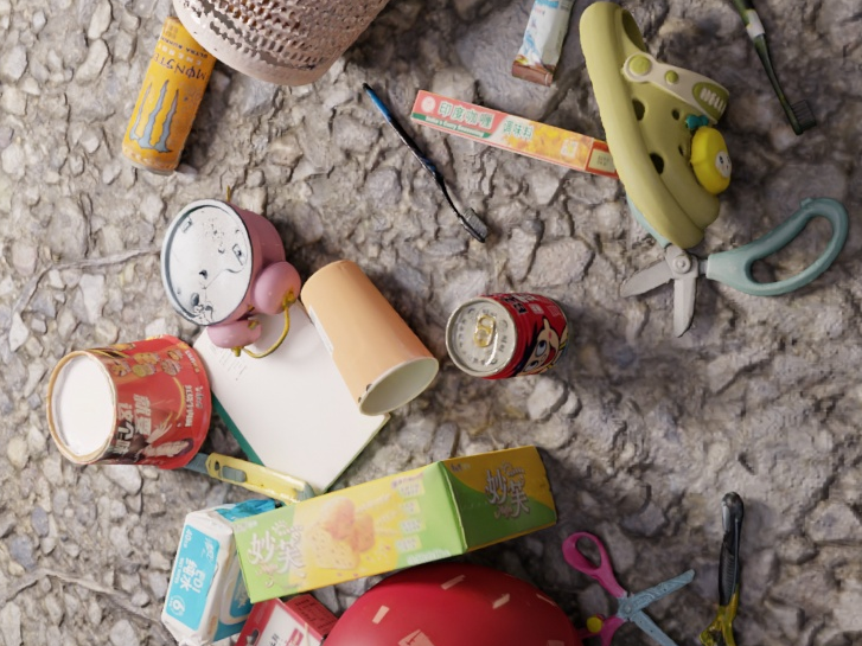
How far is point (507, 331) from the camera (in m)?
0.812
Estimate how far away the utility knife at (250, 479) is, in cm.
104.9
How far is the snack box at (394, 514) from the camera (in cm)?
86.9
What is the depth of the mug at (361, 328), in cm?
93.6
